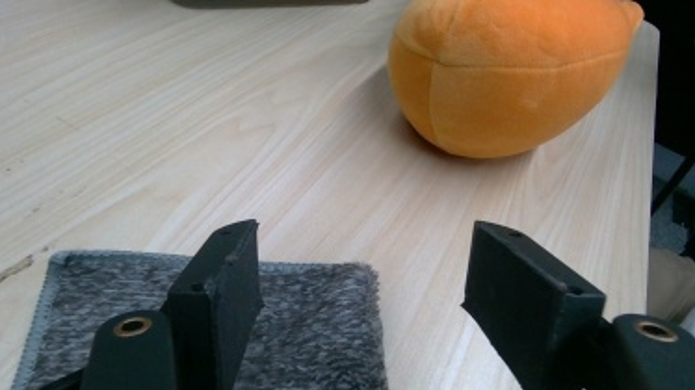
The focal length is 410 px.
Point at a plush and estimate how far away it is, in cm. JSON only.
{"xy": [502, 75], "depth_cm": 19.7}
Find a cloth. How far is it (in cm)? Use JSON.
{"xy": [307, 353], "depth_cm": 14.4}
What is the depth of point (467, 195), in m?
0.245
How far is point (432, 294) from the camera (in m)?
0.198
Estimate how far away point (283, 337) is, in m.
0.160
